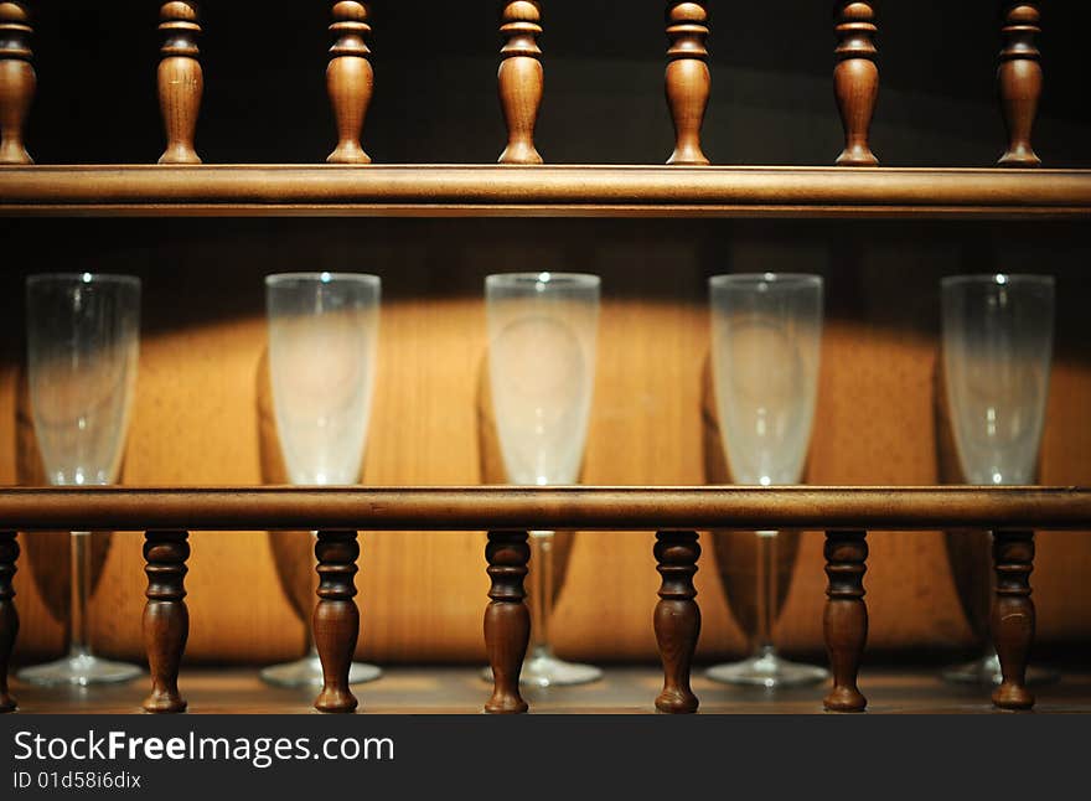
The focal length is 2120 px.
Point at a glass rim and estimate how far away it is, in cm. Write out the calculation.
Position in the image: (324, 278)
Endpoints: (265, 278), (382, 279)
Span in pixels = √((382 - 265)² + (279 - 278)²) = 117 px
True span ≈ 5.2 cm
Distance from the camera = focal length · true span / span in pixels = 2120 · 5.2 / 117 = 94.2 cm
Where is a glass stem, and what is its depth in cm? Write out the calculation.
Position in the image: (541, 593)
Endpoints: (541, 656), (542, 531)
Span in pixels = √((542 - 541)² + (656 - 531)²) = 125 px
True span ≈ 6.0 cm
Distance from the camera = focal length · true span / span in pixels = 2120 · 6.0 / 125 = 101.8 cm
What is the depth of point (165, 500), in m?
0.905
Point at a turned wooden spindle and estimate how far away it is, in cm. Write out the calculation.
Position in the image: (846, 616)
Endpoints: (844, 711), (846, 531)
Span in pixels = √((846 - 844)² + (711 - 531)²) = 180 px
True span ≈ 7.8 cm
Distance from the camera = focal length · true span / span in pixels = 2120 · 7.8 / 180 = 91.9 cm
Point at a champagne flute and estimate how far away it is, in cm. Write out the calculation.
Position in the image: (82, 422)
Endpoints: (78, 682), (82, 273)
Span in pixels = √((82 - 78)² + (682 - 273)²) = 409 px
True span ≈ 18.4 cm
Distance from the camera = focal length · true span / span in pixels = 2120 · 18.4 / 409 = 95.4 cm
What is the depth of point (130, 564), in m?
1.043
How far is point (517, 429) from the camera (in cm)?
94.2
